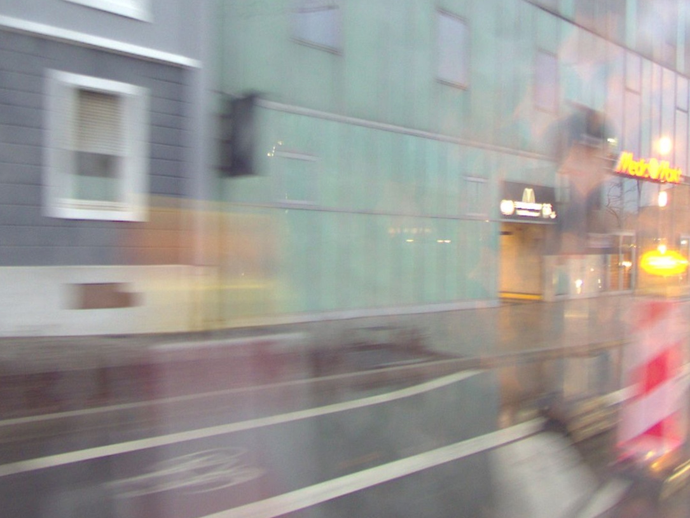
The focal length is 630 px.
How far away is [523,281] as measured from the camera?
23.1 meters

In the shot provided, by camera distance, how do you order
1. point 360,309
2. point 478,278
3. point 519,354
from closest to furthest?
1. point 519,354
2. point 360,309
3. point 478,278

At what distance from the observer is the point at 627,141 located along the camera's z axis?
25068 millimetres

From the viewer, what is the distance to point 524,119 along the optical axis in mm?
20151

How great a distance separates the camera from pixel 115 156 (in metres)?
11.2

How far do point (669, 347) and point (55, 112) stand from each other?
360 inches

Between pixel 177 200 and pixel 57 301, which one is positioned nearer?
pixel 57 301

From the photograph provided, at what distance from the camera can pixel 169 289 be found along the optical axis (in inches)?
449

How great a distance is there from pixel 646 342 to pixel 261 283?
9.20 meters

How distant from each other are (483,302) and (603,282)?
7.48 metres

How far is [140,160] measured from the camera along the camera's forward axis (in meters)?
10.9

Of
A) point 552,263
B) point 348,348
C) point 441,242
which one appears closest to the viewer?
point 348,348

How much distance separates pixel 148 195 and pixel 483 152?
10.8 meters

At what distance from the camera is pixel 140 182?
1098 cm

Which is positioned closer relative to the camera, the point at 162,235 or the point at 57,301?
the point at 57,301

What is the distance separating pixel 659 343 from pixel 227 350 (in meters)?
5.26

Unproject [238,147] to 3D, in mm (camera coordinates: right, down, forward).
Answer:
(-2048, -2024, 11827)

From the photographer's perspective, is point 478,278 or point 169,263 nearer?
point 169,263

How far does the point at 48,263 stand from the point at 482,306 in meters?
12.4

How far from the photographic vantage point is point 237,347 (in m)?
8.58

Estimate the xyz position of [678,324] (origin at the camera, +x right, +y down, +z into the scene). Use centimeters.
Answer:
(236, 45, 478)

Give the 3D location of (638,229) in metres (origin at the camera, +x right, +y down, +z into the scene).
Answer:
(11.32, -1.11, 25.83)

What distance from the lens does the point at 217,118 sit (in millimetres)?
12301
